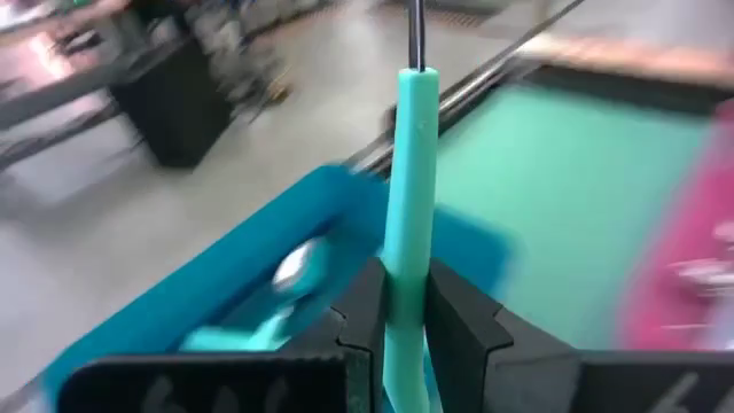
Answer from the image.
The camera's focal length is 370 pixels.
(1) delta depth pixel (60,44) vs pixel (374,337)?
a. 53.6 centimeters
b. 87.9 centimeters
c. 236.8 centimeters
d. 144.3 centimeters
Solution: c. 236.8 centimeters
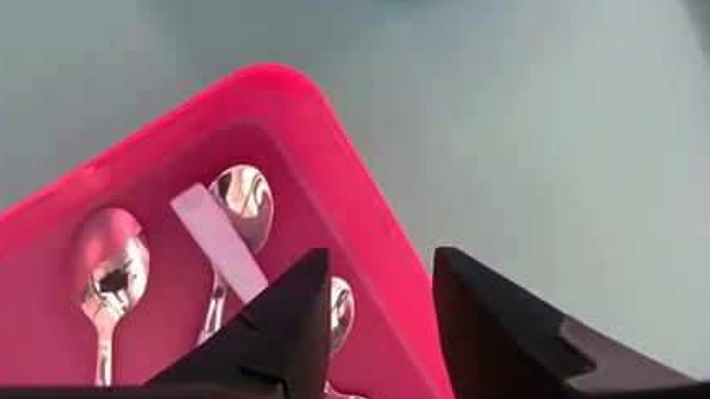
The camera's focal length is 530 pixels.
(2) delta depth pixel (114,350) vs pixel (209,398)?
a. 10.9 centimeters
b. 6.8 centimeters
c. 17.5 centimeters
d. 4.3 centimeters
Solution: c. 17.5 centimeters
